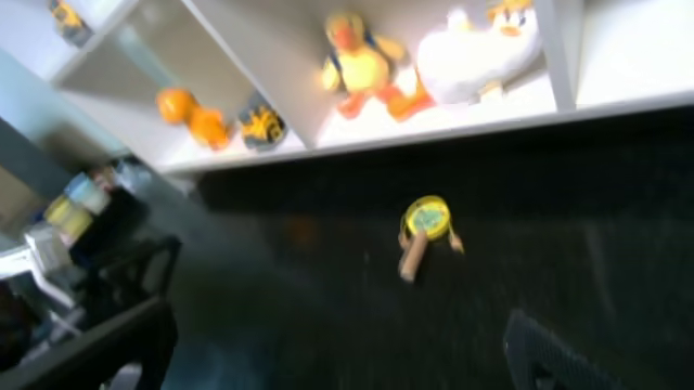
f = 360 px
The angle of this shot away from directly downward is 55 degrees.
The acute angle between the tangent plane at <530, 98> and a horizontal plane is 4 degrees.
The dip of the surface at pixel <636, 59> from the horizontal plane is 1 degree.
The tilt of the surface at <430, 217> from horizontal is 5 degrees.
